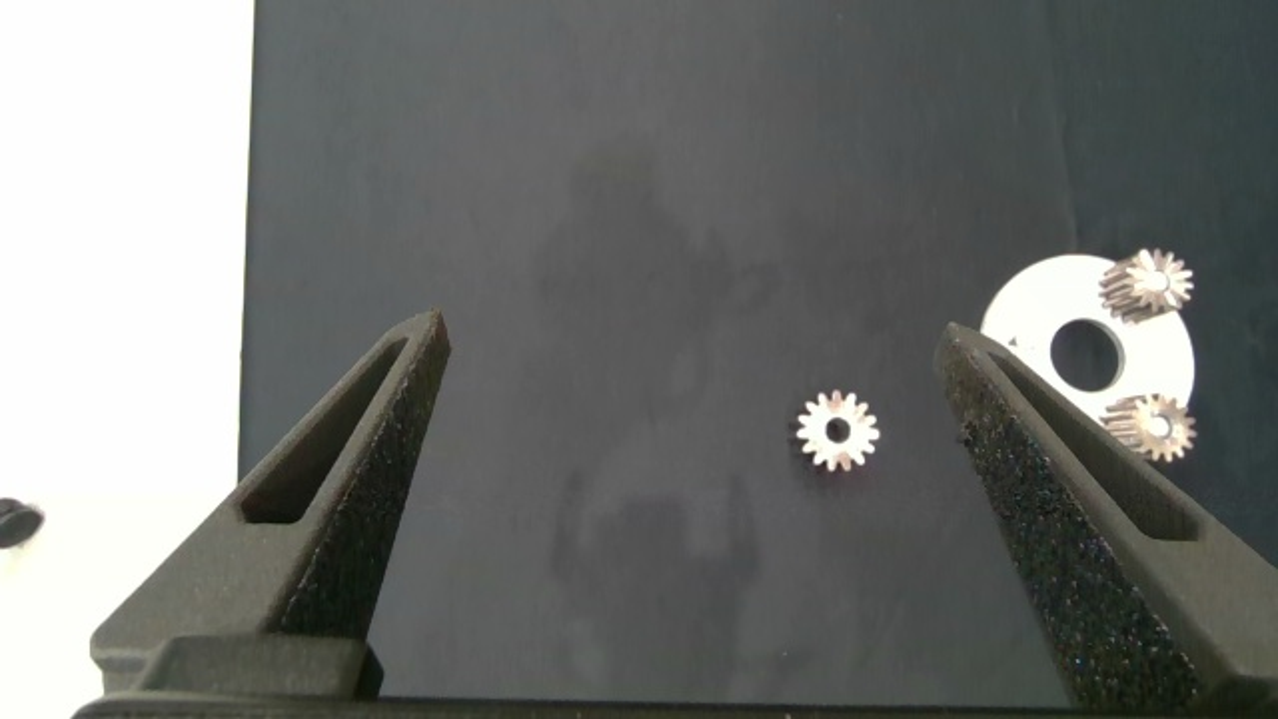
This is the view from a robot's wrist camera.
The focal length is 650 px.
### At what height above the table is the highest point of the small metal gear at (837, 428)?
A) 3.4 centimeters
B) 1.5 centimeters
B) 1.5 centimeters

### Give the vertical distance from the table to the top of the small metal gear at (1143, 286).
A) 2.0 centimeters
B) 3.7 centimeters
B) 3.7 centimeters

